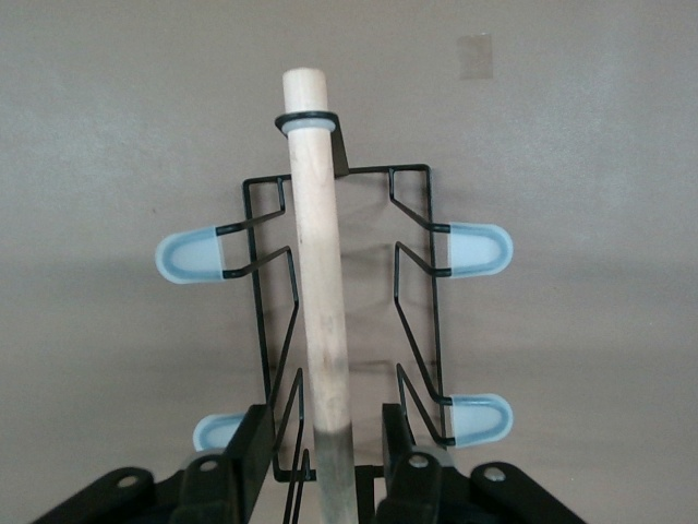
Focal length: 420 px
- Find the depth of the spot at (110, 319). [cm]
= 31.5
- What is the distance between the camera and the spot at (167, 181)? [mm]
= 301
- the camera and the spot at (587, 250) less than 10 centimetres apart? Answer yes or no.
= no
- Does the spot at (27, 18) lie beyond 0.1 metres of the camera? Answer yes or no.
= yes
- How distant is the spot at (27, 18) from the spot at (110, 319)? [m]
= 0.215
